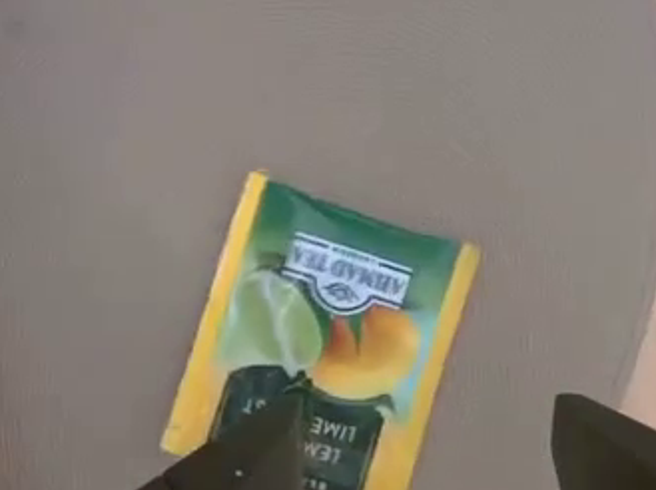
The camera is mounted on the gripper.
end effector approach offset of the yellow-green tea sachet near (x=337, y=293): 6.8 centimeters
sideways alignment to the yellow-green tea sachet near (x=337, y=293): left by 2.1 centimeters
